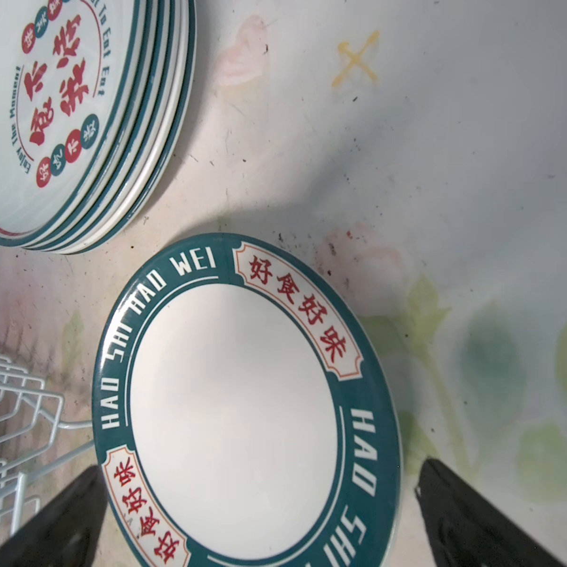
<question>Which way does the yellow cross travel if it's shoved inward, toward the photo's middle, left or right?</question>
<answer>left</answer>
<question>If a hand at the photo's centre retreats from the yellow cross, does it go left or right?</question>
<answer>left</answer>
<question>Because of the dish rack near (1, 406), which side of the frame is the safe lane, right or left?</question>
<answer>right</answer>
